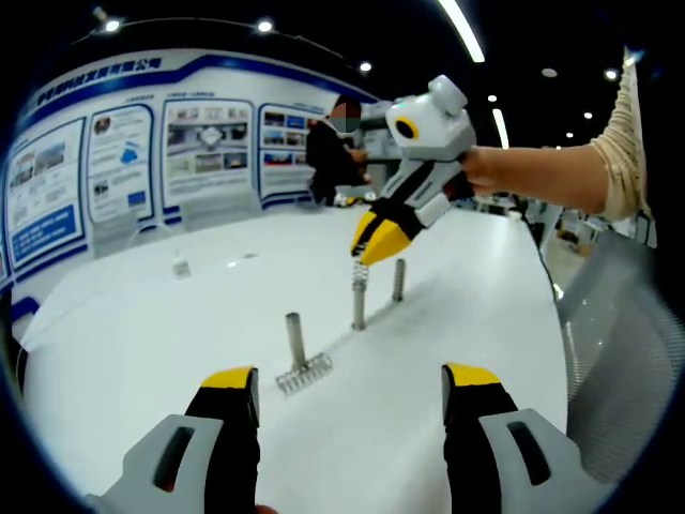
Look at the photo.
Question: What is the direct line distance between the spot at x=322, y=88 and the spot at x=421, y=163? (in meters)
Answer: 3.050 meters

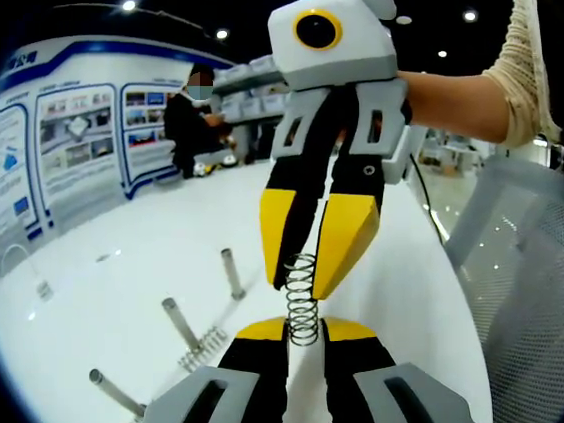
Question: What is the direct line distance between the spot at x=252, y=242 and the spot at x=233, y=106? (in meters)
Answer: 2.799 meters

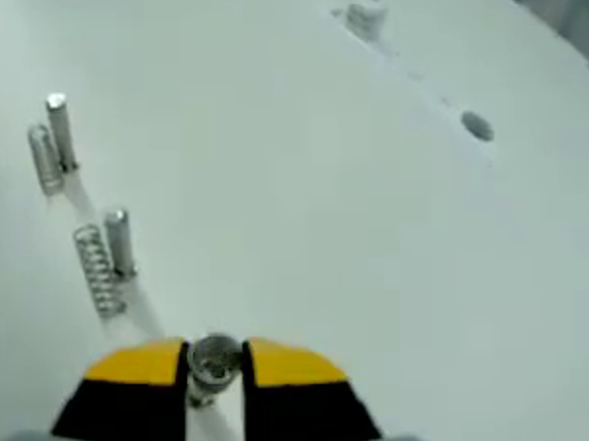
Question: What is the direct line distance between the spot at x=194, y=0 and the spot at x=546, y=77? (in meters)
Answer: 0.527 meters

